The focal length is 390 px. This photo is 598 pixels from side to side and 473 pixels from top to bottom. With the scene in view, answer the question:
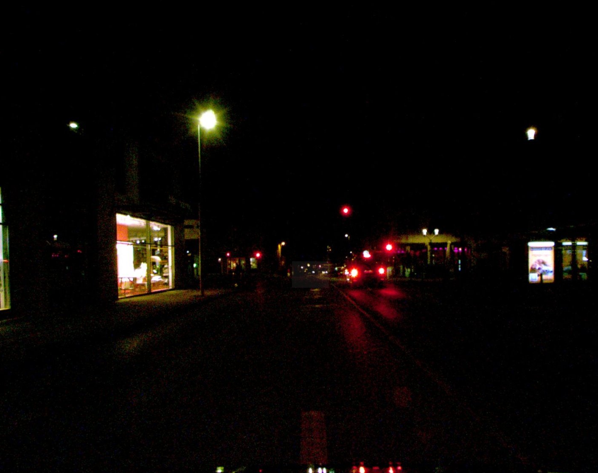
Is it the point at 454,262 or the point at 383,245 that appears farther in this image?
the point at 383,245

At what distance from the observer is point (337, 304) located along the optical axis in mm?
14992

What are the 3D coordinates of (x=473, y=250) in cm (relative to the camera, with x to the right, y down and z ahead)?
(1724, 142, 3675)

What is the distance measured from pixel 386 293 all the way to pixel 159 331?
12548mm

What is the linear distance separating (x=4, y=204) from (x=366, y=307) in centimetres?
1110

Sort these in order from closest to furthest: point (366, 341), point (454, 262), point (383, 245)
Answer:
point (366, 341) < point (454, 262) < point (383, 245)

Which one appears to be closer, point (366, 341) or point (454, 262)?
point (366, 341)

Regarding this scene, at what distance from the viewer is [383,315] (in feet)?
37.8

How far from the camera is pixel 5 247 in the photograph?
1052 cm

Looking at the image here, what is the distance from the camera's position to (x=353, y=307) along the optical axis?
13704 millimetres

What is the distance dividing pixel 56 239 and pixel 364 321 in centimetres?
1174

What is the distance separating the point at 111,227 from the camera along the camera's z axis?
15598 mm

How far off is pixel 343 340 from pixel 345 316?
342 centimetres

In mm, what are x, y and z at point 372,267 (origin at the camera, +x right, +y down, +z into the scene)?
(4419, 1817, 21934)

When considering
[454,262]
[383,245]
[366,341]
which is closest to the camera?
[366,341]

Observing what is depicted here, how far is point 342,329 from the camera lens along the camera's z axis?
30.5 ft

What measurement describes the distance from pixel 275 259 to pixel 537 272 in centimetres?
4773

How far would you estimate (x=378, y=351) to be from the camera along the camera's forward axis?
6.85 meters

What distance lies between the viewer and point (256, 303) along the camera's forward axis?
16.3m

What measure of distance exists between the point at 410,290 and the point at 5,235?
17156 millimetres

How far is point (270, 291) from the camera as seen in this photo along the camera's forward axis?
76.3ft

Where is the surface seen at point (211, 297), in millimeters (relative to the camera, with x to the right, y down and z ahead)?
(-3927, 2885, 18058)
